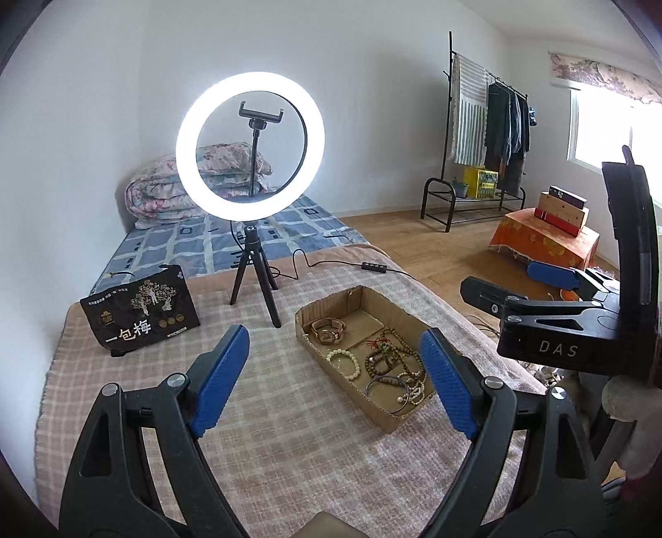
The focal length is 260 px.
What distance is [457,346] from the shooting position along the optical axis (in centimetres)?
44.1

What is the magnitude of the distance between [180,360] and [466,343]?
55.5 cm

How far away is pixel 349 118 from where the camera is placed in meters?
1.67

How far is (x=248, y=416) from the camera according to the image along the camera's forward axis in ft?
1.03

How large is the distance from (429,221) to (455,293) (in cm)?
101.9

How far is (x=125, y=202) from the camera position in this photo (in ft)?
2.83

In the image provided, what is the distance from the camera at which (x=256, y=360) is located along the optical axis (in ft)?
1.35

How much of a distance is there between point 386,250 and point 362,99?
1.16 meters

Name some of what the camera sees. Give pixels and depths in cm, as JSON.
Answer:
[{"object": "box", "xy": [385, 418], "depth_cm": 28.2}, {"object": "small tripod", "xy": [253, 243], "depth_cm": 46.9}, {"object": "black snack bag", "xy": [141, 311], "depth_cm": 38.5}]

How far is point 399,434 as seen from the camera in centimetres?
29.7

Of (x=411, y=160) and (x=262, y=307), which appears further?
(x=411, y=160)

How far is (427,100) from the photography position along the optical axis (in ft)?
5.95

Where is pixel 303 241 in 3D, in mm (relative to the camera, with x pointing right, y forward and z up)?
(-98, 879, 71)

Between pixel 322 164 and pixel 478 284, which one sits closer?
pixel 478 284

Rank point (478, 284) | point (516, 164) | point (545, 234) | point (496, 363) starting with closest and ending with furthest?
1. point (478, 284)
2. point (496, 363)
3. point (545, 234)
4. point (516, 164)

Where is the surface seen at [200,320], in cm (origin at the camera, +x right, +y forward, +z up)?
(-28.2, 48.9, -12.8)

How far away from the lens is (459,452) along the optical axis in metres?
0.25

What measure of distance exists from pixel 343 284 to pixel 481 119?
6.875ft
